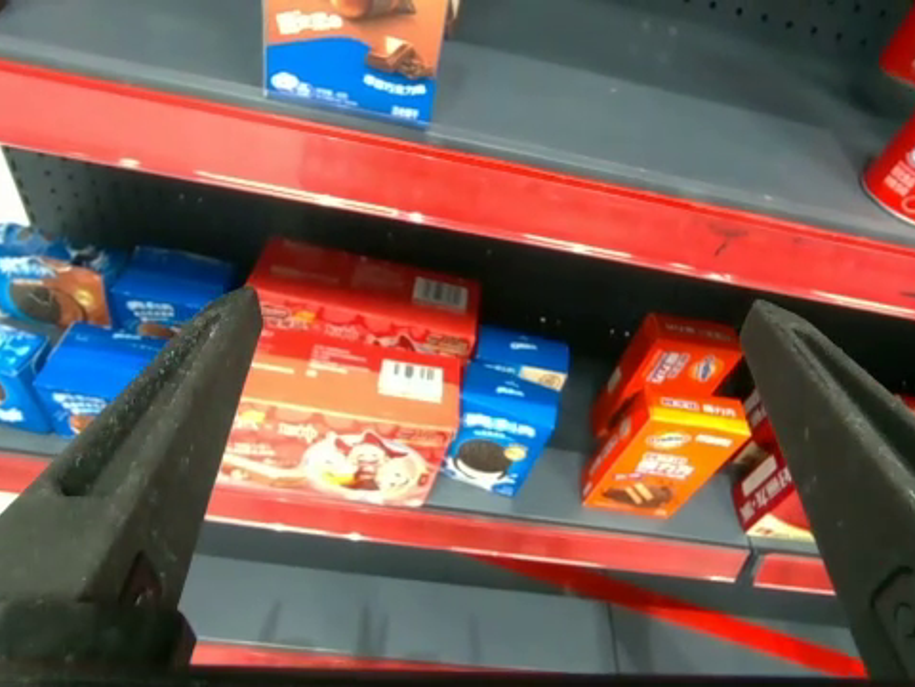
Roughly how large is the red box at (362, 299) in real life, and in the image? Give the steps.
Real span ≈ 23.2 cm
Endpoints: (251, 277), (475, 322)
Apparent span = sqrt((475 - 251)^2 + (322 - 277)^2) = 228 px
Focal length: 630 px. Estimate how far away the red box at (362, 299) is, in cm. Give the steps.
Distance = focal length * real span / apparent span = 630 * 23.2 / 228 = 64.1 cm
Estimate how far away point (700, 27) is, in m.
0.537
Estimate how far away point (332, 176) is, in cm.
35.3
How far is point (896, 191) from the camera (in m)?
0.388
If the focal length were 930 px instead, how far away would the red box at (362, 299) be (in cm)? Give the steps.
Distance = focal length * real span / apparent span = 930 * 23.2 / 228 = 94.6 cm
